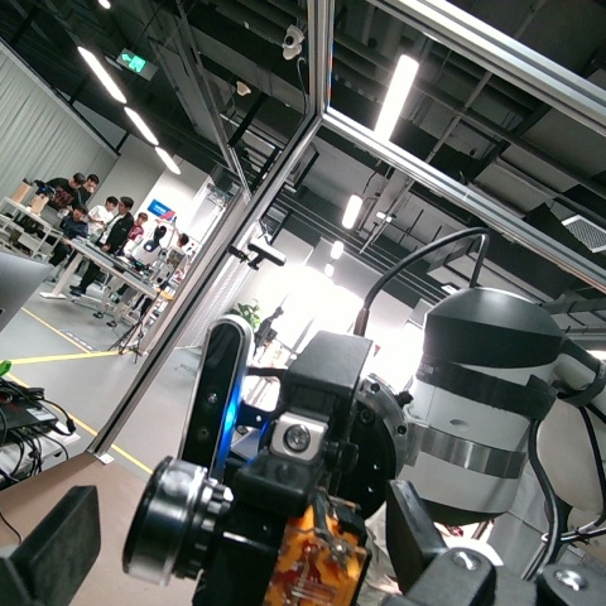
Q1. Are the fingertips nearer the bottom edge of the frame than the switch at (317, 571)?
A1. no

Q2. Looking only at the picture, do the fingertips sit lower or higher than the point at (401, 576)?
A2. higher

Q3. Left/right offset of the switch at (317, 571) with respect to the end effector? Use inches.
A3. right by 0.9 in

